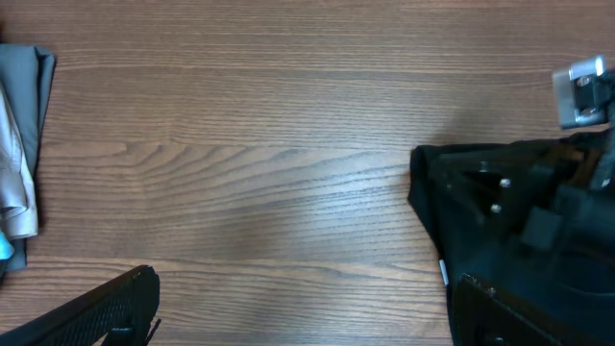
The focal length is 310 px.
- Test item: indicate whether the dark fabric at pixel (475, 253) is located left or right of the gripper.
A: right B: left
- A
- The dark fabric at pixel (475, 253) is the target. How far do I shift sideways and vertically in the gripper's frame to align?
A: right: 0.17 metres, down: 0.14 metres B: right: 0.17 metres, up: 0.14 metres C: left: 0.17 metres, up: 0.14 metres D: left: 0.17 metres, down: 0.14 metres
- A
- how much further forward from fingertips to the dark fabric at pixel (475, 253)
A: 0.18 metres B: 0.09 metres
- A
